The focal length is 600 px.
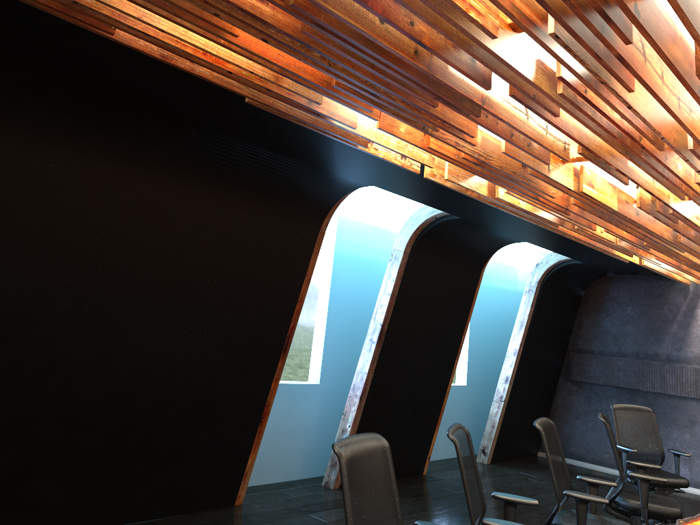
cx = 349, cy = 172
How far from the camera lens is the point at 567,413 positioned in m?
9.93

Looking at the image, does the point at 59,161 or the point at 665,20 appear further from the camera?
the point at 59,161

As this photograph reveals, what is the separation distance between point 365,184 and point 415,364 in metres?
2.93

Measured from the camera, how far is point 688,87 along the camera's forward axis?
2.60 metres

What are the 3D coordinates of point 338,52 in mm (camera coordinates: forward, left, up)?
(2622, 49, 523)

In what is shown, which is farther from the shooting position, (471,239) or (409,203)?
(409,203)

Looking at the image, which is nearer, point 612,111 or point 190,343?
point 612,111

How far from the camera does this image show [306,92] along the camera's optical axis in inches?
126

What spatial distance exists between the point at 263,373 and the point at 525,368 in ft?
16.9

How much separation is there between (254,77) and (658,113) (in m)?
2.11

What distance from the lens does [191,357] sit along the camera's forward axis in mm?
5083

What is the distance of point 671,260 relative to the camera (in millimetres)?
7271

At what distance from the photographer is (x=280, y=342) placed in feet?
18.8

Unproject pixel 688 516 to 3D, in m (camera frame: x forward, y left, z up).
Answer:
(7.19, -4.05, -4.12)

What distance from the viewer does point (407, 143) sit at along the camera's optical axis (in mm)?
4051

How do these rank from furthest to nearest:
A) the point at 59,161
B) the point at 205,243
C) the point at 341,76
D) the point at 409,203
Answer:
the point at 409,203 → the point at 205,243 → the point at 59,161 → the point at 341,76

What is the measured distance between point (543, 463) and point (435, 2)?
9368mm

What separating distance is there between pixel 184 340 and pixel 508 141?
318cm

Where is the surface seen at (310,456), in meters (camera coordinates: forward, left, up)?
(7.07, 0.46, -3.35)

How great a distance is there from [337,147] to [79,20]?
87.8 inches

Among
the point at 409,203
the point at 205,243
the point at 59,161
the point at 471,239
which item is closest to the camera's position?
the point at 59,161

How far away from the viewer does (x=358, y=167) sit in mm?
4933

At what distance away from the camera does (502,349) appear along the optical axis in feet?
34.4
